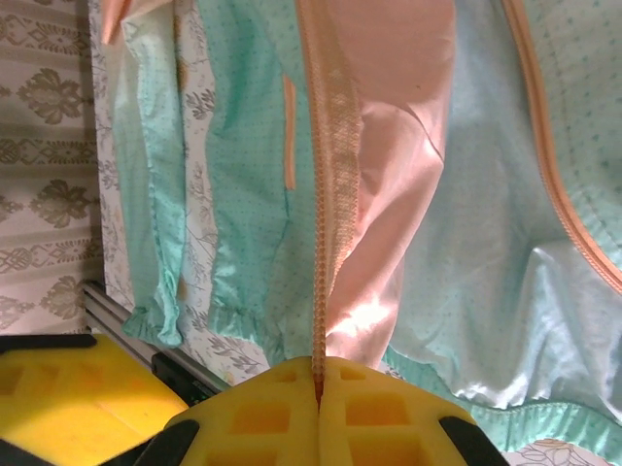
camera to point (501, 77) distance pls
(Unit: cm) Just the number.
17
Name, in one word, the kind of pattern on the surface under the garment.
Floral
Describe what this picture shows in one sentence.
A yellow gripper holds the edge of an open mint-green jacket with peach trim and lining, which is spread out on a floral-patterned surface.
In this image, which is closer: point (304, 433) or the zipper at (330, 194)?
point (304, 433)
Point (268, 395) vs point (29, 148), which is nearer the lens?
point (268, 395)
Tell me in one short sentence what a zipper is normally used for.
It is used to fasten and unfasten two edges of fabric.
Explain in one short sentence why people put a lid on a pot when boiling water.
A lid keeps the heat in, so the water boils faster.
